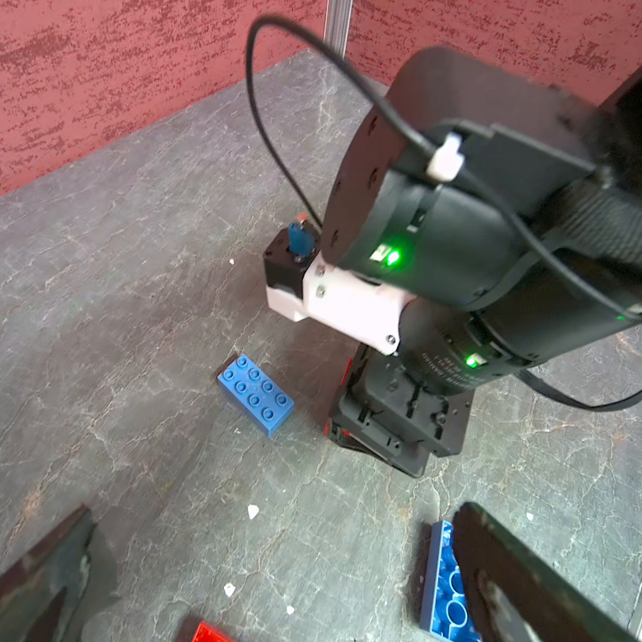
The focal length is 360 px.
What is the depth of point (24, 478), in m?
0.285
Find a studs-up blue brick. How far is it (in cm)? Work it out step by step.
Pixel: (249, 386)
Opposite edges: (227, 367), (283, 421)
Apparent span = √((283 - 227)² + (421 - 367)²) = 78 px
True span ≈ 6.5 cm
Depth = focal length · true span / apparent span = 360 · 6.5 / 78 = 30.0 cm
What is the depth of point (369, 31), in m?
0.667
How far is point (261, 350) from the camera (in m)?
0.352
